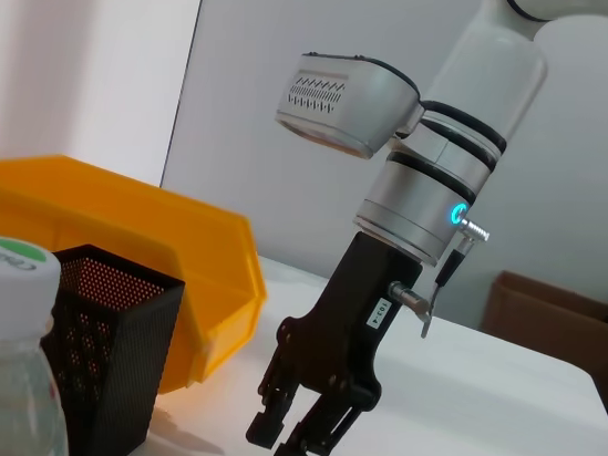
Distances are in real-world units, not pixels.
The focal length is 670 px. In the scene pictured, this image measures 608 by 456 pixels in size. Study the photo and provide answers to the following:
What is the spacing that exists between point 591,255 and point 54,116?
2544 mm

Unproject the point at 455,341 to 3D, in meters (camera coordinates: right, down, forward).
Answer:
(0.172, 0.130, 0.774)

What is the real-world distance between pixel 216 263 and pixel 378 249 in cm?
20.0

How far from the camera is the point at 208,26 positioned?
0.892 meters

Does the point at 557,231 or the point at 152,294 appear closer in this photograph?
the point at 152,294

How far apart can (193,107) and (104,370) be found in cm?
62.7

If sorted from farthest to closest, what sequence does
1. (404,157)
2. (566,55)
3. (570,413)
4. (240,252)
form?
1. (566,55)
2. (570,413)
3. (240,252)
4. (404,157)

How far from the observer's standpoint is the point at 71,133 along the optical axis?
2.254 ft

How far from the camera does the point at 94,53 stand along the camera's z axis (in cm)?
68.4

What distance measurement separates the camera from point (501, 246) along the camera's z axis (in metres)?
2.829

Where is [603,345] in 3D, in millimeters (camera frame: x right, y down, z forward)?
(1078, 427, 2489)

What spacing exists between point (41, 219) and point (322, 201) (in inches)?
19.69

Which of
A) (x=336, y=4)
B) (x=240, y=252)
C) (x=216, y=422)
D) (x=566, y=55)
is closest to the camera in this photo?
(x=216, y=422)

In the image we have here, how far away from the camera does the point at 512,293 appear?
2582 millimetres

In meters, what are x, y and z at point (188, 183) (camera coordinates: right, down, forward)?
(-0.161, -0.063, 0.937)

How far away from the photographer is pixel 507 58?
391 mm

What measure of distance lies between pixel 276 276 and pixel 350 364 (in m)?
0.452

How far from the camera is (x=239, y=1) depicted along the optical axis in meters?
0.878

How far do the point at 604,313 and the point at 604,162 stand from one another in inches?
23.76

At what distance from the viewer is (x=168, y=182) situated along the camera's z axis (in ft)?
3.092

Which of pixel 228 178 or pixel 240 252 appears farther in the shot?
pixel 228 178

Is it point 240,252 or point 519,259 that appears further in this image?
point 519,259

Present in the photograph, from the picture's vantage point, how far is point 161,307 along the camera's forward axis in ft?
1.219
